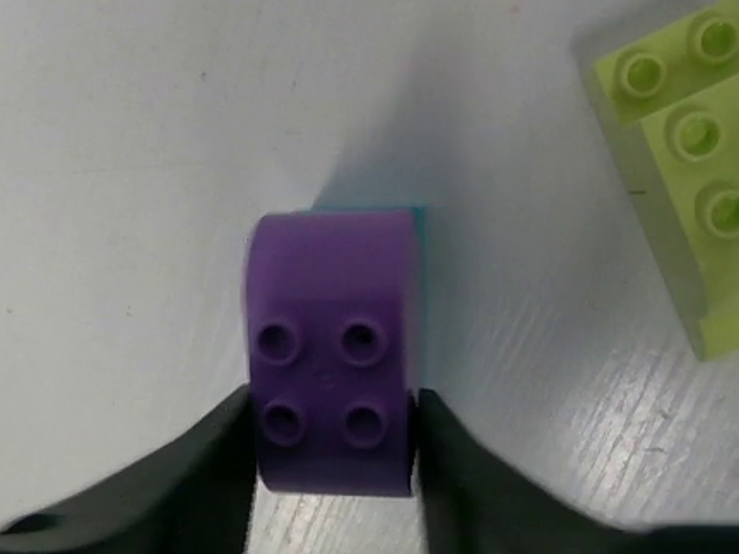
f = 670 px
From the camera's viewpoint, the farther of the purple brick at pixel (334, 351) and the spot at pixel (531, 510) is the purple brick at pixel (334, 351).
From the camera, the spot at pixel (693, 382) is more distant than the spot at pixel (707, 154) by 4.5 cm.
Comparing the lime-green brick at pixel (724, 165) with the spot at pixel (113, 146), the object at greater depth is the spot at pixel (113, 146).
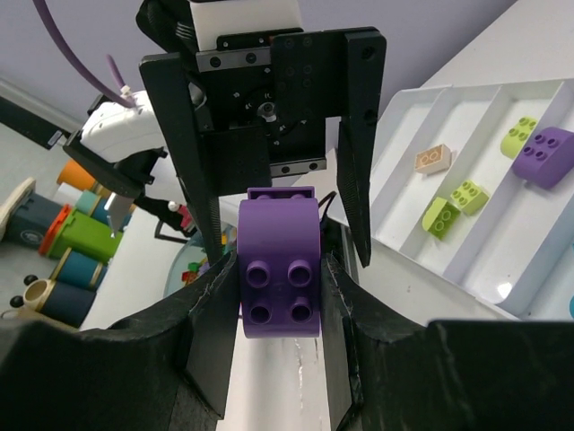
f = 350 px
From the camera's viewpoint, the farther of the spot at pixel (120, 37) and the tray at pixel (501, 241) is the spot at pixel (120, 37).
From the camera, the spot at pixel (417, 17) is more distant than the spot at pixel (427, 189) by 10.9 cm.
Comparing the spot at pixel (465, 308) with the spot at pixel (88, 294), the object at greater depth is the spot at pixel (88, 294).
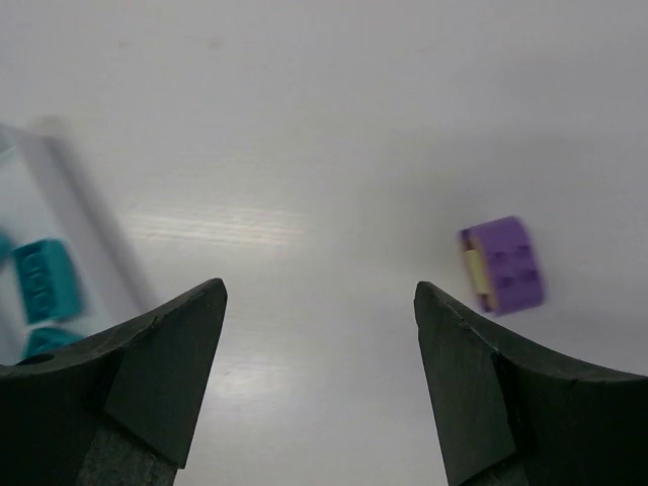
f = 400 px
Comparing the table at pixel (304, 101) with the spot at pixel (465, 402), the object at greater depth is the table at pixel (304, 101).
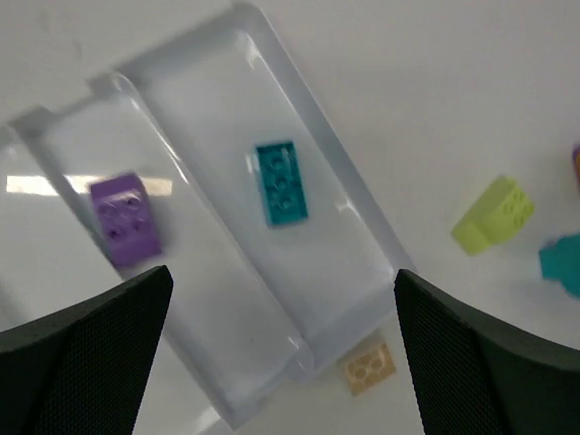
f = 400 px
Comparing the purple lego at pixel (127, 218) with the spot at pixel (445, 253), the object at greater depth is the spot at pixel (445, 253).
